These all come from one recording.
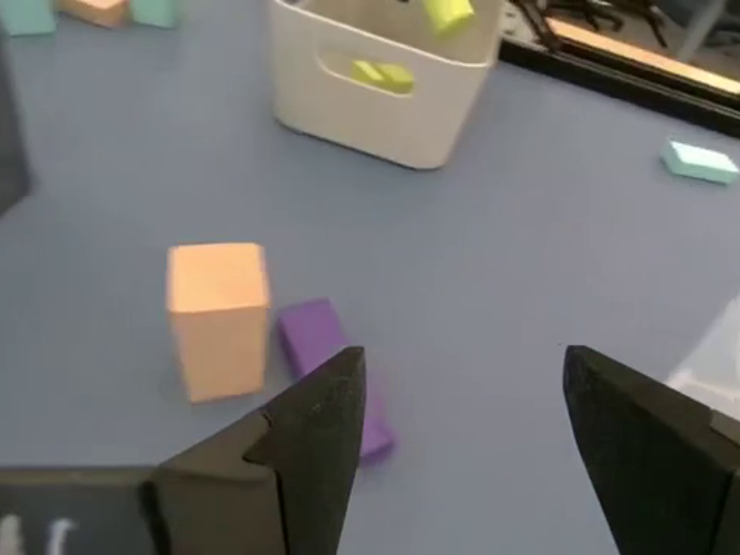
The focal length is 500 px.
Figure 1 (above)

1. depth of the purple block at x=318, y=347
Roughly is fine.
Somewhere near 21 cm.
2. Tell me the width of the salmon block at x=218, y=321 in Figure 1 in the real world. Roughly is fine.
Just about 3 cm.
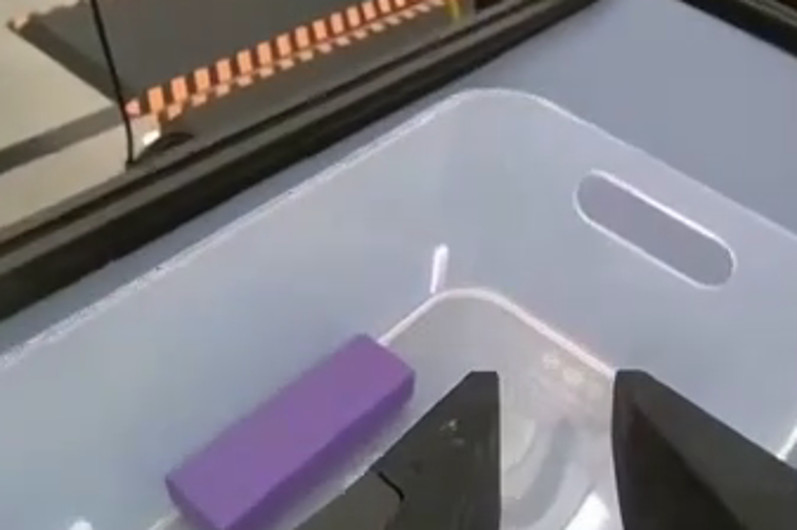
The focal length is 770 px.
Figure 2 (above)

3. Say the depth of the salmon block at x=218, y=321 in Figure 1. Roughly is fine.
It's roughly 16 cm from the lens.
